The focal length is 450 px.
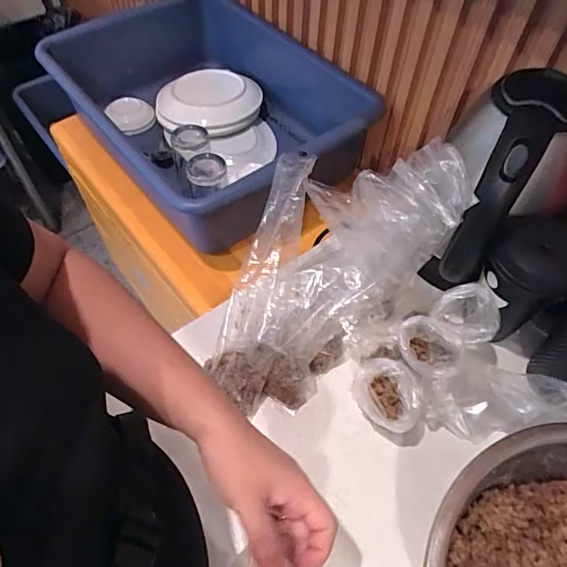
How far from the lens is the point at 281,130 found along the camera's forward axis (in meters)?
0.877

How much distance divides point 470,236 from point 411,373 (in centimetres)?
14.8

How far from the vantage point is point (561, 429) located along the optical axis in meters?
0.375

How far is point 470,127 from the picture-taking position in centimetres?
47.1

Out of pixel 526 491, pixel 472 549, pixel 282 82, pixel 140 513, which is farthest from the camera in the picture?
pixel 282 82

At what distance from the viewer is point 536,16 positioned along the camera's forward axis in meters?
0.495

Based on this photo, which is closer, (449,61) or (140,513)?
(140,513)

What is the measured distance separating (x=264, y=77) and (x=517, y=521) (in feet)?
2.750

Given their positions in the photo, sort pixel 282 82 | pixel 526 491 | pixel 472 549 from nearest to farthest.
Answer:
1. pixel 472 549
2. pixel 526 491
3. pixel 282 82

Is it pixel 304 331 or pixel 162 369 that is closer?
pixel 162 369

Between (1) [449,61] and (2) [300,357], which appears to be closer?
(2) [300,357]

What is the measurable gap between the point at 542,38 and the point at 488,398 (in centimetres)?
39.5

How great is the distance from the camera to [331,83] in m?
0.768

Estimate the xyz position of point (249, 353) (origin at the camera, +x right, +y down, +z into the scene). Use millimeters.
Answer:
(-36, 74, 482)

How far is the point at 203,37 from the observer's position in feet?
2.967

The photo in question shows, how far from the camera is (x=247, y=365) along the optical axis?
1.533 ft

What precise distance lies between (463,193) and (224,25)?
0.676 metres

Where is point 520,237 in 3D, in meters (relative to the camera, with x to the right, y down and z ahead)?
(0.233, -0.045, 0.446)

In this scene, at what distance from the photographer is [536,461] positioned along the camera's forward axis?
39.7 cm

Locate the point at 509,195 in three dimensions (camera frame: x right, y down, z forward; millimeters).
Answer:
(205, -80, 410)

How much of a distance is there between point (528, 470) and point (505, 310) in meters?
0.153

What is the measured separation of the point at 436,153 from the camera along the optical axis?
43.3 cm

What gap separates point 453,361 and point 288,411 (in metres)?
0.177
